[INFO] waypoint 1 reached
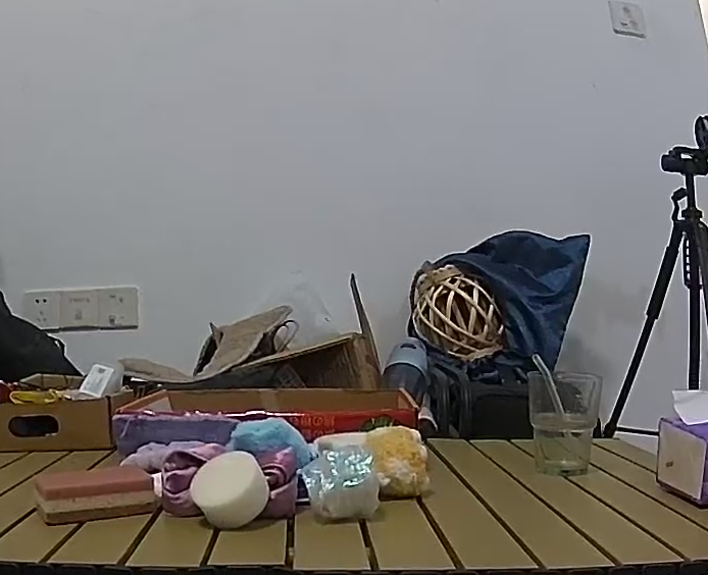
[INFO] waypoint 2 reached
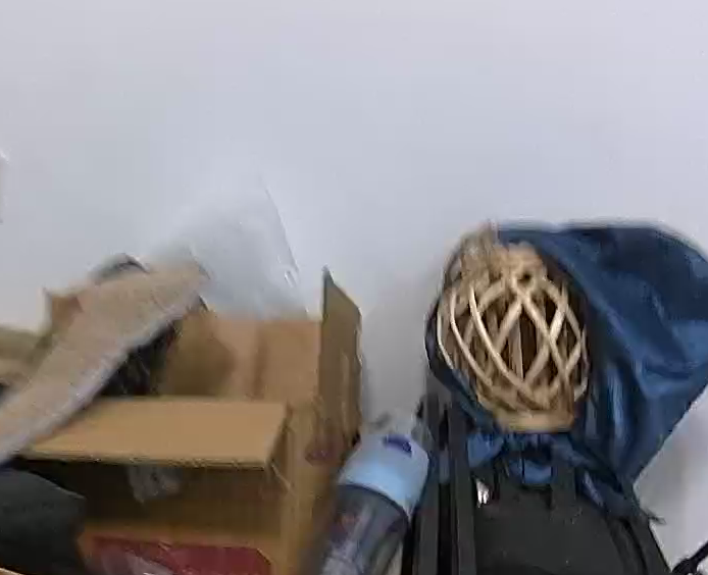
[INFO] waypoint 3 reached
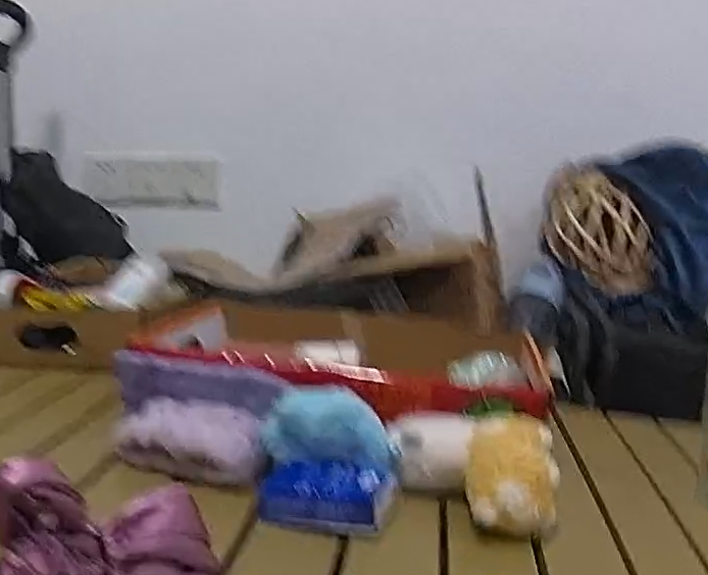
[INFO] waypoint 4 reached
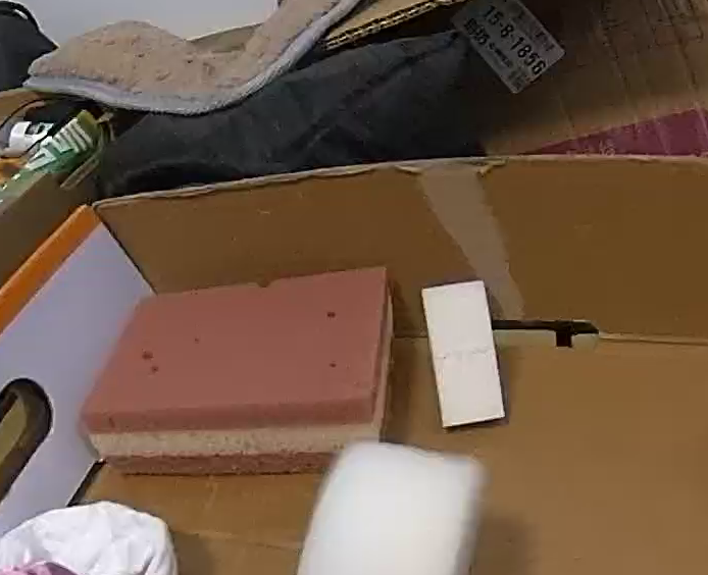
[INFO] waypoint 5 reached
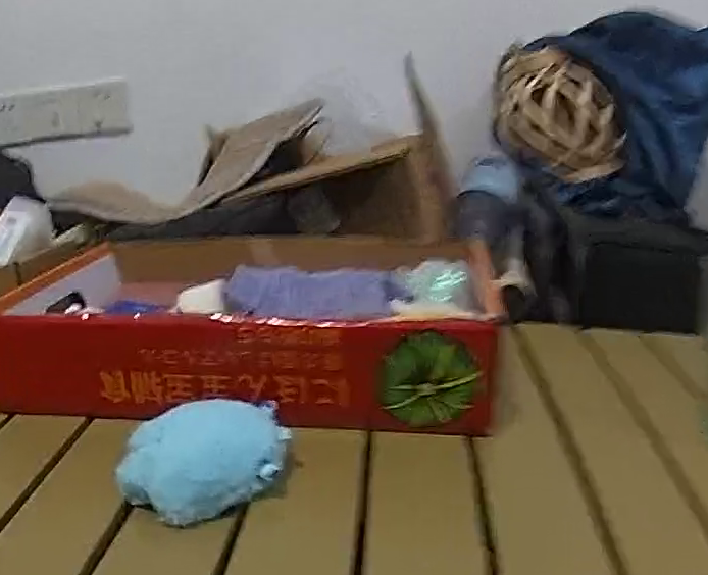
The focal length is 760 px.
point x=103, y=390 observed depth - 17.7 inches
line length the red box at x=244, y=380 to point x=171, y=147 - 33.3 inches
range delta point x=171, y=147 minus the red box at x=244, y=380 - 30.0 inches
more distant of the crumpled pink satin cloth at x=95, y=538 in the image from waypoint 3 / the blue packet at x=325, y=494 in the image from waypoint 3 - The blue packet
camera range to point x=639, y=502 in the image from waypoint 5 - 14.3 inches
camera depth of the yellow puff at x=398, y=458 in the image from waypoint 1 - 27.0 inches
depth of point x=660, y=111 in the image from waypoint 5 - 37.2 inches
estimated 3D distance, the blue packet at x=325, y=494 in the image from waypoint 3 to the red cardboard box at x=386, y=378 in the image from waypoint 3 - 5.3 inches
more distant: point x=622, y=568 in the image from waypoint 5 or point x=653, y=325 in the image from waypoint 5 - Point x=653, y=325 in the image from waypoint 5
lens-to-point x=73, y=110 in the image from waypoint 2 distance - 35.3 inches
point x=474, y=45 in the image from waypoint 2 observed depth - 34.9 inches
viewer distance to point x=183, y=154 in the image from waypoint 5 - 47.4 inches
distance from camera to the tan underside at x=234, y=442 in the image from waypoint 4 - 9.3 inches
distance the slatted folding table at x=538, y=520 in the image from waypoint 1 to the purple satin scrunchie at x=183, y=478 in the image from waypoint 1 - 12.1 inches
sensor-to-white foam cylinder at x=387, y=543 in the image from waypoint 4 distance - 5.7 inches
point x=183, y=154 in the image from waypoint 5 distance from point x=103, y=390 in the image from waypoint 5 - 32.0 inches
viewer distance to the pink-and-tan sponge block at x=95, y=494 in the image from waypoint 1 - 24.0 inches
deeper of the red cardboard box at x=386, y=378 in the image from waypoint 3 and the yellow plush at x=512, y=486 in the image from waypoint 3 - The red cardboard box
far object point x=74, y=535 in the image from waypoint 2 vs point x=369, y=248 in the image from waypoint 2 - Point x=369, y=248 in the image from waypoint 2
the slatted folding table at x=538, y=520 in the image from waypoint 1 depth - 24.1 inches
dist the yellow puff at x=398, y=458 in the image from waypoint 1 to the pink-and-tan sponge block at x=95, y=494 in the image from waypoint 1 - 10.9 inches
